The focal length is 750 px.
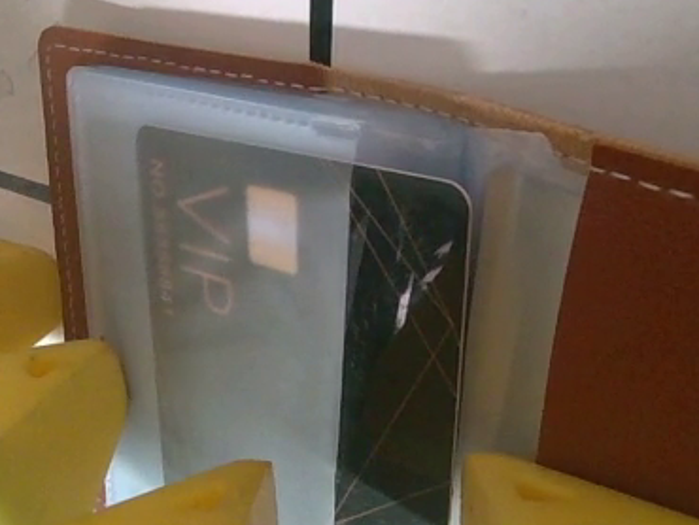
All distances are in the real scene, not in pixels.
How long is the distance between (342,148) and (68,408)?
6.1 centimetres

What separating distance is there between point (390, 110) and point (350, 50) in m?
0.015

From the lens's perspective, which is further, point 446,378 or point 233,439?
point 233,439

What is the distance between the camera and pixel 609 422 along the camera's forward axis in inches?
3.13

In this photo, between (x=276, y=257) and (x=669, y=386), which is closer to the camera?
(x=669, y=386)

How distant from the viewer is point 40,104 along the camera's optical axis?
0.147 metres

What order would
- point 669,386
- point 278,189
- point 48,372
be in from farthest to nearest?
point 48,372, point 278,189, point 669,386

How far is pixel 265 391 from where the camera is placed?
10.7 centimetres

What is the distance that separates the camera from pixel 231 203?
10.0cm

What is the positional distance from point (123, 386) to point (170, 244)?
32mm

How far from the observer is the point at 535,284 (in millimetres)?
81

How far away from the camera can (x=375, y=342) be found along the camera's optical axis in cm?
9.2

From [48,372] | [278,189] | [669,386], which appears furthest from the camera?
[48,372]

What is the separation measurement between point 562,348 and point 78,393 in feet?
0.245

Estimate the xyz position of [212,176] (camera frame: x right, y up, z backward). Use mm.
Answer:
(-19, 12, -102)

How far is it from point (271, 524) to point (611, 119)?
63 millimetres

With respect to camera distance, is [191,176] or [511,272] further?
[191,176]

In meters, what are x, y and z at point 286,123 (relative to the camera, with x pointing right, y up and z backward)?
(-0.008, 0.017, -0.092)

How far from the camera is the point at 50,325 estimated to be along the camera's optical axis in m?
0.154

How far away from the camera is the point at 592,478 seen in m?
0.083

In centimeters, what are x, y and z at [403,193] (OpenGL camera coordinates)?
(0.6, 0.8, -8.4)

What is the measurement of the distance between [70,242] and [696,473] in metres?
0.110

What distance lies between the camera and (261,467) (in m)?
0.088
